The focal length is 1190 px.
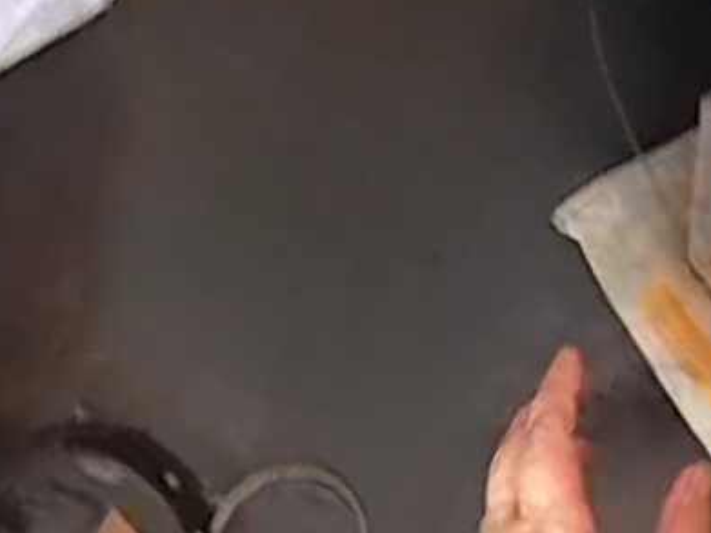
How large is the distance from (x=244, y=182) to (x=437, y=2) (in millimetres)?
407

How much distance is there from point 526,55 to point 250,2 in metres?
0.43

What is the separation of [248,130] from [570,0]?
0.54 metres

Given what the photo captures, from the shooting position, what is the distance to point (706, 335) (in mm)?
1358

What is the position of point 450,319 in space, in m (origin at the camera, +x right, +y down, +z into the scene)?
(0.152, 0.083, 1.928)

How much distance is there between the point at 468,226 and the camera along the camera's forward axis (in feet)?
6.24

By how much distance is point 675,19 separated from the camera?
5.048ft

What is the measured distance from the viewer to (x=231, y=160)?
188.3 cm

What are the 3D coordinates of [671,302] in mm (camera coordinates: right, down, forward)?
(371, 45, 1381)

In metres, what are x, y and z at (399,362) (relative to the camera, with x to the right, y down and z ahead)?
(0.072, 0.151, 1.936)

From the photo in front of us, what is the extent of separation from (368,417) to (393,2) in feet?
2.13

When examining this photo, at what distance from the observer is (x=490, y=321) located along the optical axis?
191.3 cm

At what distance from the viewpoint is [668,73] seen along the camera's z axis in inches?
62.80

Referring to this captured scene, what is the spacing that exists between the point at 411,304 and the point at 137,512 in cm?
64.2

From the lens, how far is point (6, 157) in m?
1.79

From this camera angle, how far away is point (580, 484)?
0.38m

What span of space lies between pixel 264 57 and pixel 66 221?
374 mm

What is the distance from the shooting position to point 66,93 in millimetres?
1813
